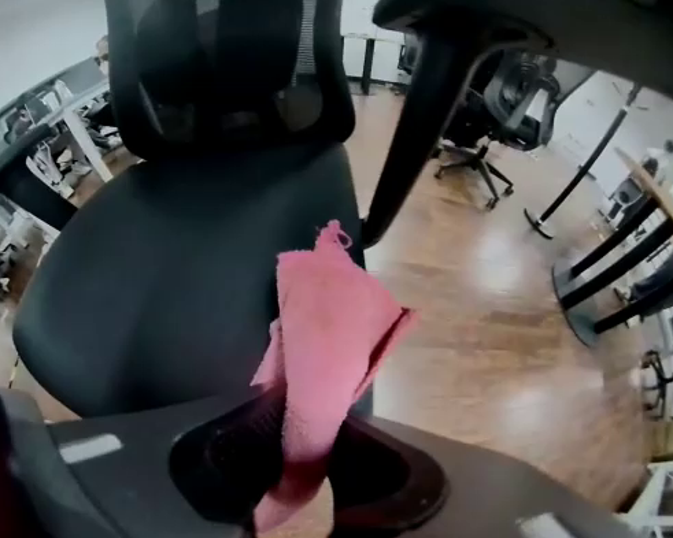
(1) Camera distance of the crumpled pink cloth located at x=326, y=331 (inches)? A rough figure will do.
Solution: 3 in.
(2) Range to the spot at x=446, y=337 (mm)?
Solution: 709 mm.
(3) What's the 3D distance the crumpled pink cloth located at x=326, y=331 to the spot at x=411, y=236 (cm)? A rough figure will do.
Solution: 93 cm.
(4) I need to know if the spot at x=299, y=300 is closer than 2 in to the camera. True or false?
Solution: False.
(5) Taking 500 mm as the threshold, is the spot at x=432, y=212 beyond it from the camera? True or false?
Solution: True.
